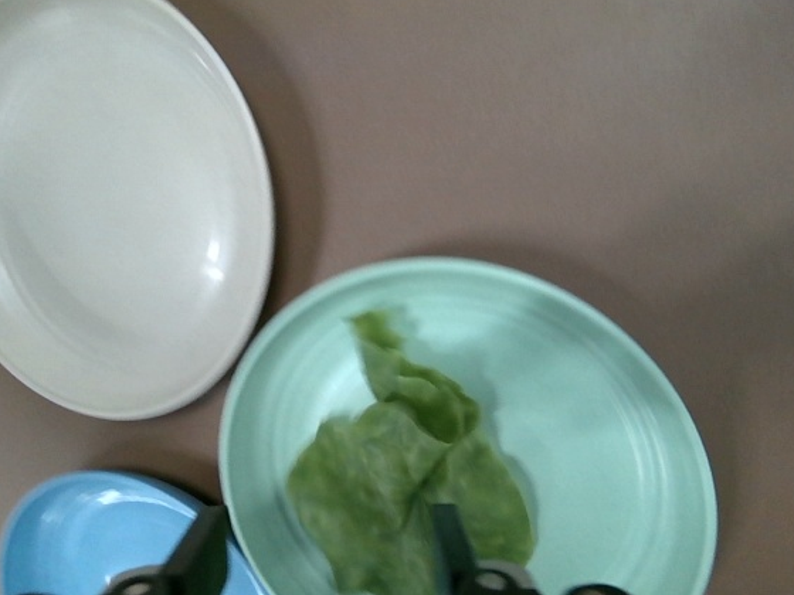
Move the end effector until it points at the mint green plate near (618, 438) — how far in each direction, sideways and vertical in centimetres? -> right by 10.9 cm, up by 1.1 cm
Q: how far are the fingertips from the lettuce near (404, 480) in centimetres? -> around 6.2 cm
How far forward, along the gripper's axis, is the mint green plate near (618, 438) from the tips of the jaws in centimetres? -> around 4.6 cm
